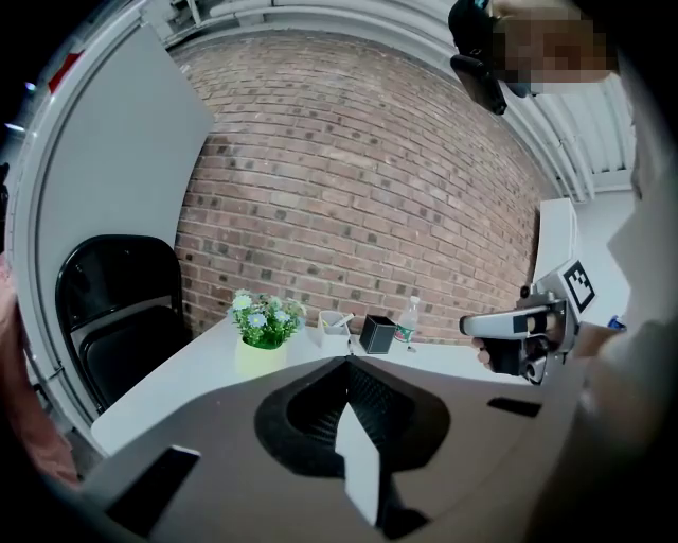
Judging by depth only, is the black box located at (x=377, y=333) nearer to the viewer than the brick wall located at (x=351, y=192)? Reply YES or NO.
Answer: YES.
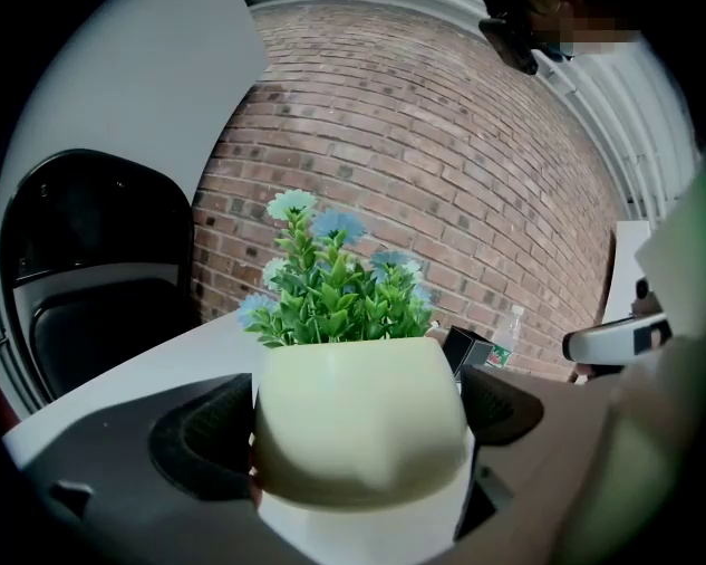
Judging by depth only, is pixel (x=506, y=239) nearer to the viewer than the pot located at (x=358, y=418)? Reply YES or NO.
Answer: NO.
